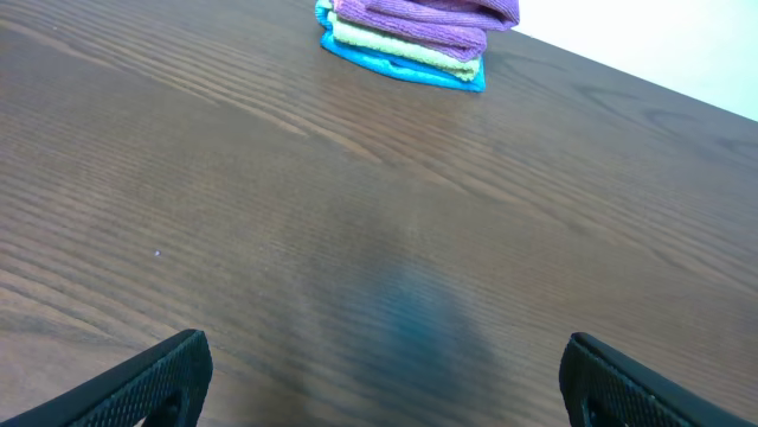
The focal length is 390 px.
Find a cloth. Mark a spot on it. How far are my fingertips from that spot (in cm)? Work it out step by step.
Where the fingertips would meet: pixel (377, 350), depth ≈ 9.5 cm
Cloth: pixel (359, 36), depth ≈ 36.0 cm
Ahead = object depth − fingertip depth = 36.0 − 9.5 = 26.5 cm
Right of the fingertips ≈ -2.0 cm
Down from the fingertips ≈ -20.0 cm
Straight-line distance = √(ahead² + right² + down²) = √(26.5² + (-2.0)² + (-20.0)²) = 33.3 cm
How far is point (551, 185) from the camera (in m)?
0.340
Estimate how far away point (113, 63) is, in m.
0.300
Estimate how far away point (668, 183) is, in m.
0.391
